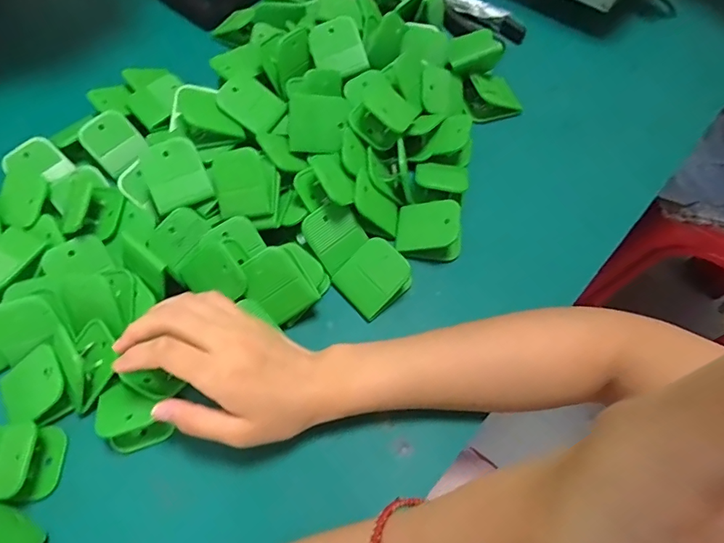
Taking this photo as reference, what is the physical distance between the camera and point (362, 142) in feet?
1.34

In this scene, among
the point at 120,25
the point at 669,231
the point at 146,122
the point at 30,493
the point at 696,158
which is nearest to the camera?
the point at 30,493

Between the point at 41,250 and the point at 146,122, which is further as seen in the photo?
the point at 146,122

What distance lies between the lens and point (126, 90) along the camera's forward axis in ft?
1.47

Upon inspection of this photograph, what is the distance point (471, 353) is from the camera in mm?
310

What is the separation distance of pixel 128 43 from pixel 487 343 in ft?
1.71

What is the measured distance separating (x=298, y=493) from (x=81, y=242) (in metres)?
0.26

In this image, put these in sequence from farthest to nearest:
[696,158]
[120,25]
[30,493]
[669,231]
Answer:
[669,231] > [696,158] > [120,25] > [30,493]

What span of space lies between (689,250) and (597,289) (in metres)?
0.22

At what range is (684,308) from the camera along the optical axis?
131.8 centimetres

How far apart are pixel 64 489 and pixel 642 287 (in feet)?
4.66

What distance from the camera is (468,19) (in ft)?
1.82

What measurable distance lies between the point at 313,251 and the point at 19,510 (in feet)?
0.89

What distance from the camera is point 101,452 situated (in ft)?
1.04

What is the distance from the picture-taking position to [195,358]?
0.887ft

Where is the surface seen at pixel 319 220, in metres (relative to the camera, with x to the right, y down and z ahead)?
(-0.035, -0.042, 0.378)

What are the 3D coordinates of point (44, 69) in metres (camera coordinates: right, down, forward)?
(-0.366, -0.233, 0.514)

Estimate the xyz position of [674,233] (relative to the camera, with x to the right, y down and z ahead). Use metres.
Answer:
(0.519, -0.064, 0.812)

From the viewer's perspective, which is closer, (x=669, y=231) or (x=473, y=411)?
(x=473, y=411)

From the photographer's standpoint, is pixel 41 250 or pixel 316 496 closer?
pixel 316 496

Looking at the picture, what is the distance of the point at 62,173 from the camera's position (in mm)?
408

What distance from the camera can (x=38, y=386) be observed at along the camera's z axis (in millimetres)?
313

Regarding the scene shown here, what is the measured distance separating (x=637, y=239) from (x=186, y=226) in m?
0.81
